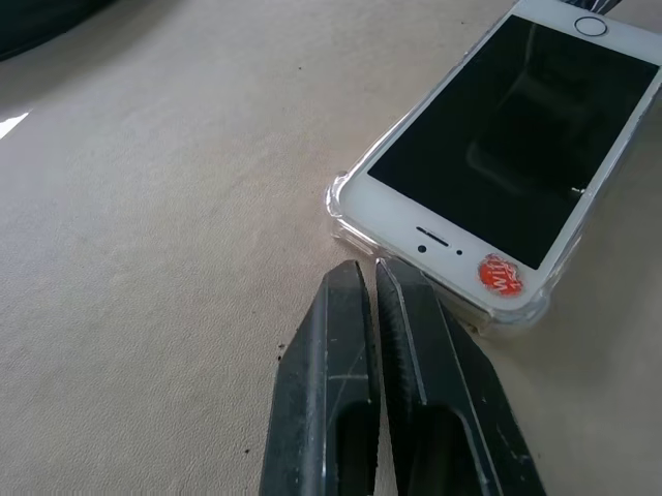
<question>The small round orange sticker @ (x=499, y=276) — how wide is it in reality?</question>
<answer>roughly 11mm</answer>
